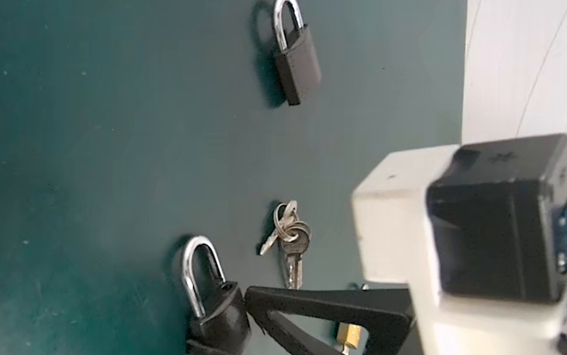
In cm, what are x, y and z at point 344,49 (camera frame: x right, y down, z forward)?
(3.5, -7.7, 35.7)

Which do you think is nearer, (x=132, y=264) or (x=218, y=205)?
(x=132, y=264)

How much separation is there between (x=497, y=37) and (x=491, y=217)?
2.062 ft

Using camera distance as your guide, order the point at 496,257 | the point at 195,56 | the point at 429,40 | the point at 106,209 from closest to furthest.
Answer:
the point at 496,257
the point at 106,209
the point at 195,56
the point at 429,40

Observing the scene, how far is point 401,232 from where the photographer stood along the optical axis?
0.132 meters

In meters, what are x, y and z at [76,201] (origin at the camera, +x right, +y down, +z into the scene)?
(-0.072, 0.007, 0.158)

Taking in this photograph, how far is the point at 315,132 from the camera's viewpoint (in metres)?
0.320

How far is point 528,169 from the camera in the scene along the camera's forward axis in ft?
0.404

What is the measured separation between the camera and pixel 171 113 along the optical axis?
0.664ft

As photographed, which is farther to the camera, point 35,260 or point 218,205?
point 218,205

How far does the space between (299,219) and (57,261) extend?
0.173 meters

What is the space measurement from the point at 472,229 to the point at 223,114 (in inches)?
5.38

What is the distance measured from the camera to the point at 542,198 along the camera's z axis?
11.9 cm

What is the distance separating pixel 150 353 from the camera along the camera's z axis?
0.187 meters

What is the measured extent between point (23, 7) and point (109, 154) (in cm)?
5.2

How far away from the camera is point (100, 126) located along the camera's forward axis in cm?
16.9

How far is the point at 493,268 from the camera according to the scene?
12.7cm

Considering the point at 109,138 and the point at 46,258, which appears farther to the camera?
the point at 109,138

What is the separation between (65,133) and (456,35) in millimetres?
536

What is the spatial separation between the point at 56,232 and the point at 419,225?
109mm

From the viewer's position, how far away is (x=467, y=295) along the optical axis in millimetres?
132

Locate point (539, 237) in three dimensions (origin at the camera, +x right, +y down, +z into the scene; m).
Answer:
(0.053, 0.014, 0.121)

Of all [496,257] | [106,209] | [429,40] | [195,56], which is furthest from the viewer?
[429,40]
